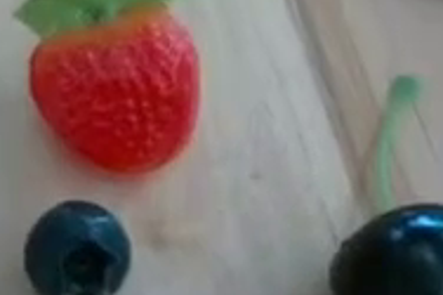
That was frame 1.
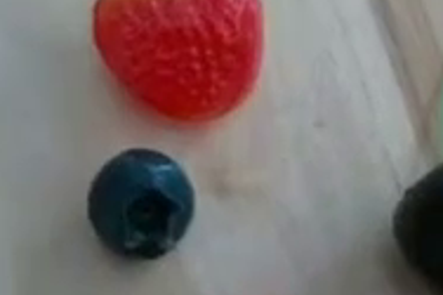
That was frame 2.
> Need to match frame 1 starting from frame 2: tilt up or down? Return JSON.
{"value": "up"}
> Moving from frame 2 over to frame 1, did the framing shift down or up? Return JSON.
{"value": "up"}
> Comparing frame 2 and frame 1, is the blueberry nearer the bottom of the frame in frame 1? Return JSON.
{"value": "yes"}
